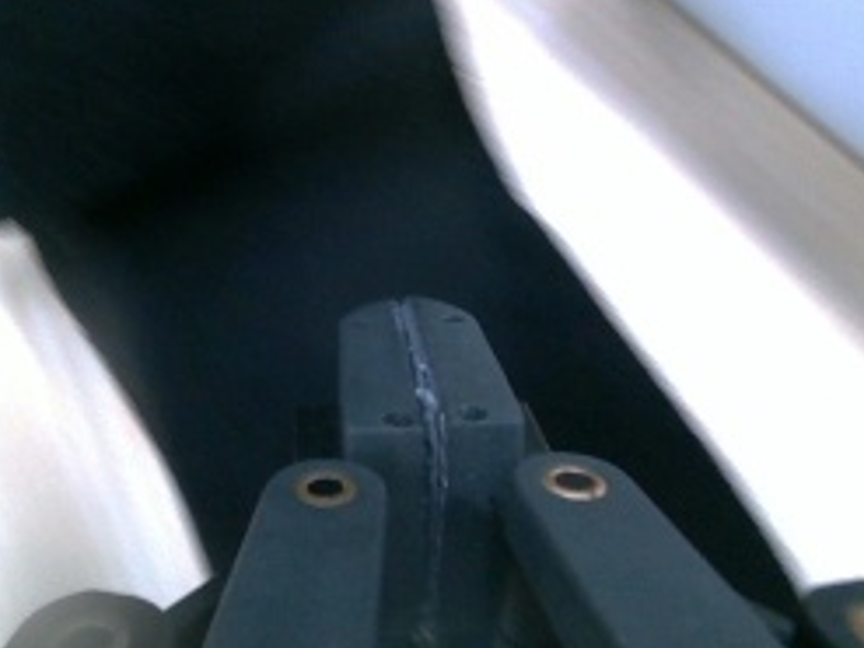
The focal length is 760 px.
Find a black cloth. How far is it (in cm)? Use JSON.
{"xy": [239, 169], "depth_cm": 15.1}
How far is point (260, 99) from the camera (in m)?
0.155
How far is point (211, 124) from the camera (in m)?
0.153
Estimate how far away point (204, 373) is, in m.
0.132
